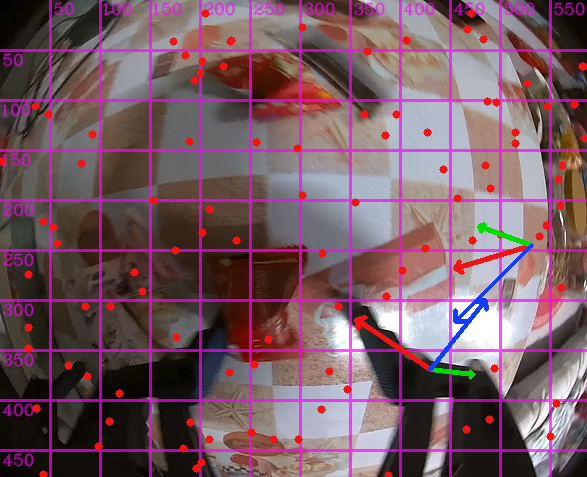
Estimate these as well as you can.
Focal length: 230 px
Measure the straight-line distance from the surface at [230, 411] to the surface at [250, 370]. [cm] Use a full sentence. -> The straight-line distance between the surface at [230, 411] and the surface at [250, 370] is 5.3 cm.
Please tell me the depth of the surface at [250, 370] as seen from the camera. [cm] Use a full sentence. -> The camera is separated from the surface at [250, 370] by 13.7 cm.
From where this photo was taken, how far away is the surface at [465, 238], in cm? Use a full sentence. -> The range from the camera to the surface at [465, 238] is 12.6 cm.
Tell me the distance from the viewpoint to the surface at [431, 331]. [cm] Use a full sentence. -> Measured from the camera, the surface at [431, 331] is 13.4 cm away.
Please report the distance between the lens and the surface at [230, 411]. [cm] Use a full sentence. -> From the look of it, the surface at [230, 411] is 14.4 cm from the camera.
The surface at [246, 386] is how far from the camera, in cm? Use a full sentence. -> The distance between the lens and the surface at [246, 386] is 14.0 cm.
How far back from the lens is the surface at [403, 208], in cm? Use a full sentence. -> The estimated depth of the surface at [403, 208] from the camera is 12.4 cm.
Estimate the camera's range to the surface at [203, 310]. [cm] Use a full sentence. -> The camera is separated from the surface at [203, 310] by 13.0 cm.
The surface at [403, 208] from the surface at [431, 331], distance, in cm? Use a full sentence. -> From the surface at [403, 208] to the surface at [431, 331] it is 9.0 cm.
